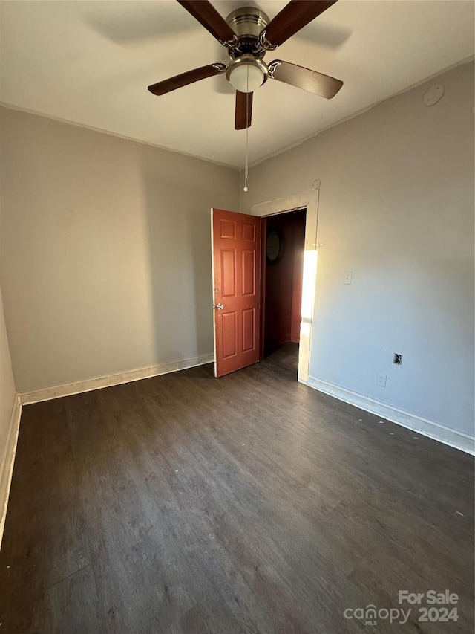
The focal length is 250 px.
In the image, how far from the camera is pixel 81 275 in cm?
270

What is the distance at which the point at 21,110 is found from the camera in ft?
7.39

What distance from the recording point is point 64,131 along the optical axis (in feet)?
8.01

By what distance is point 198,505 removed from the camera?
150cm

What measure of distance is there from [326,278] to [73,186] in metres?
2.77

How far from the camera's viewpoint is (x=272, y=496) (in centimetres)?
156

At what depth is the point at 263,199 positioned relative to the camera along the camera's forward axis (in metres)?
3.34

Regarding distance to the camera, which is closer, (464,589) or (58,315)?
(464,589)

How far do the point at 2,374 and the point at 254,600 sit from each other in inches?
88.2

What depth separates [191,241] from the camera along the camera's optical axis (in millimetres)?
3377

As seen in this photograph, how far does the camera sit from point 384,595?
3.55 ft

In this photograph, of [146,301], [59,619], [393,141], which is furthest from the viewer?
[146,301]

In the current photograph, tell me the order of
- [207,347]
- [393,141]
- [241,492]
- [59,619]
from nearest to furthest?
[59,619] → [241,492] → [393,141] → [207,347]

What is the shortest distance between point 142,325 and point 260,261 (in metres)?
1.78

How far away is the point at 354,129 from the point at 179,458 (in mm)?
3165

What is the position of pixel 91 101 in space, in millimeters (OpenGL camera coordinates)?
(-1229, 1814, -2127)

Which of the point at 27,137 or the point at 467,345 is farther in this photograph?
the point at 27,137

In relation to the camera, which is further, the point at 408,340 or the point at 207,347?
the point at 207,347

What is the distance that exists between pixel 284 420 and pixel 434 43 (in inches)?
113

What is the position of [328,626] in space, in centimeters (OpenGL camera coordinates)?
(36, -121, -99)

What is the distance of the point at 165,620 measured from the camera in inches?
39.4

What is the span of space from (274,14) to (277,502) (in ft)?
9.19

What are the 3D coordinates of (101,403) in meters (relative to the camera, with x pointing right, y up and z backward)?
(-1.40, -0.89, -2.60)
